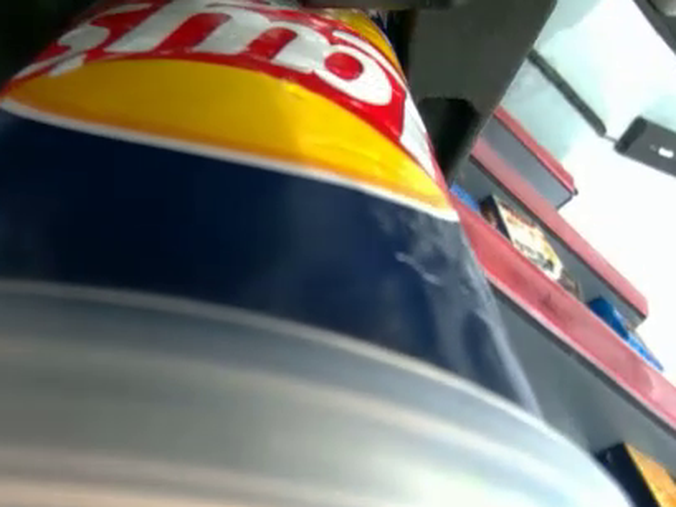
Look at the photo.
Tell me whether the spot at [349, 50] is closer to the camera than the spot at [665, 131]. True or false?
true
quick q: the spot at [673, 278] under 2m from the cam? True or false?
true
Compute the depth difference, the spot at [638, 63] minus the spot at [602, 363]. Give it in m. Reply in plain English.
Seen from the camera, the spot at [638, 63] lies further off than the spot at [602, 363] by about 0.83m.
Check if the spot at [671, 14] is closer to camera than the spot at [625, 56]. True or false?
true
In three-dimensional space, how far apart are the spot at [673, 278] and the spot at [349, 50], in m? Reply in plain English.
The actual distance between the spot at [673, 278] and the spot at [349, 50] is close to 1.93m.
